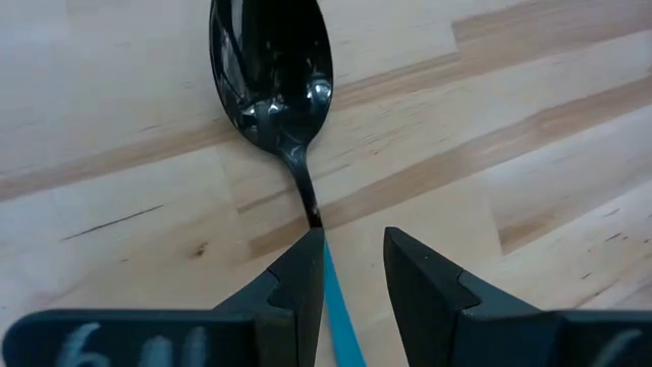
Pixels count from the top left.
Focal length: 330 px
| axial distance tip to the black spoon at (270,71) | 23 mm |
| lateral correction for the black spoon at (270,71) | Left |
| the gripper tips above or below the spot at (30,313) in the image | Above |
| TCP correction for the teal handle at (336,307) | Left by 7 mm, then down by 35 mm |
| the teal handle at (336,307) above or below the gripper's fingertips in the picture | Below |
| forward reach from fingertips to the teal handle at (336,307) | 11 mm |
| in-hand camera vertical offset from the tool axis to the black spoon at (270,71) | Up by 54 mm |
